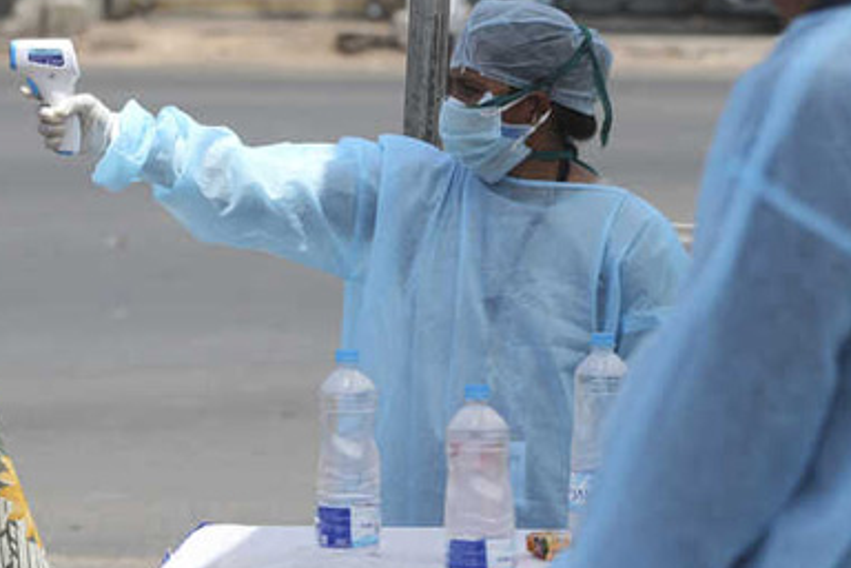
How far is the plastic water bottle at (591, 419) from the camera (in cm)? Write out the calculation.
Opposite edges: (620, 356), (568, 529)
True size ≈ 30.6 cm
Size in the image = √((620 − 568)² + (529 − 356)²) = 181 px
Focal length ≈ 1990 px
Distance from the camera = focal length × true size / size in the image = 1990 × 30.6 / 181 = 336.4 cm
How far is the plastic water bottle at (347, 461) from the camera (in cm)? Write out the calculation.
Opposite edges: (347, 349), (347, 550)
True size ≈ 34.5 cm
Size in the image = 550 − 349 = 201 px
Distance from the camera = focal length × true size / size in the image = 1990 × 34.5 / 201 = 341.6 cm
